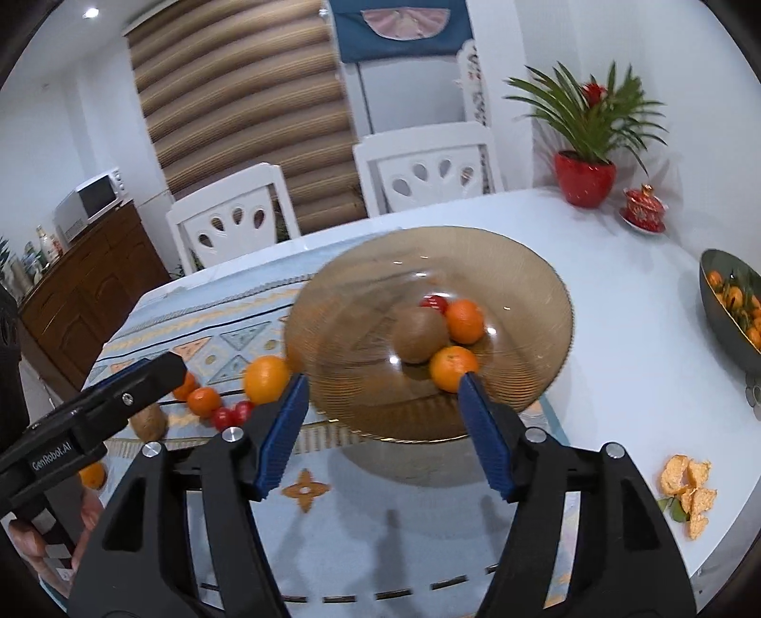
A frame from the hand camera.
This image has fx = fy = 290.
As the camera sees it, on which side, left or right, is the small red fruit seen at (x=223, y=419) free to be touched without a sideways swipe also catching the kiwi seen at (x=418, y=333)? left
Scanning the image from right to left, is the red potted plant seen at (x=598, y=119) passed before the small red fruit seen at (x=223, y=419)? yes
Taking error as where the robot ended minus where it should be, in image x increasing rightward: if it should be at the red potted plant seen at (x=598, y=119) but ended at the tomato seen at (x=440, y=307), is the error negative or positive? negative
